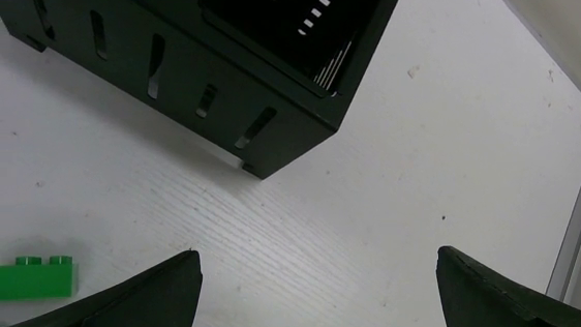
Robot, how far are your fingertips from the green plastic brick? 0.179 metres
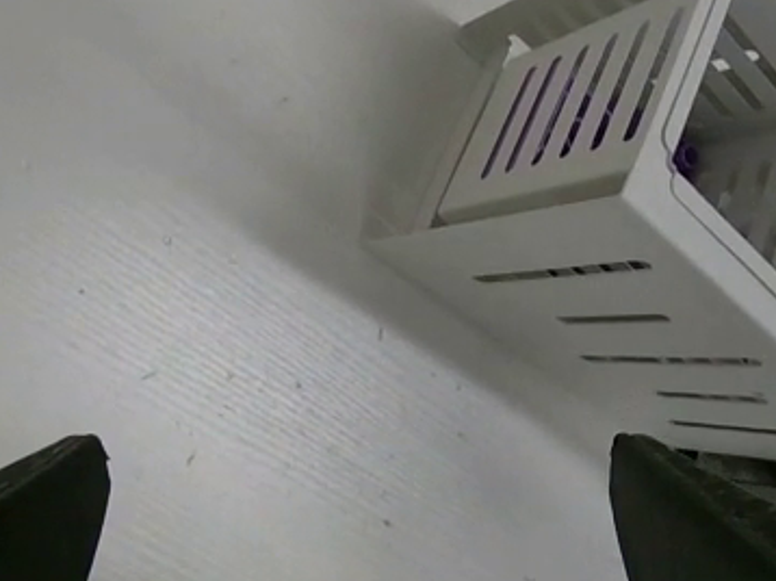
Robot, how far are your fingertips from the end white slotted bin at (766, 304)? 0.160 metres
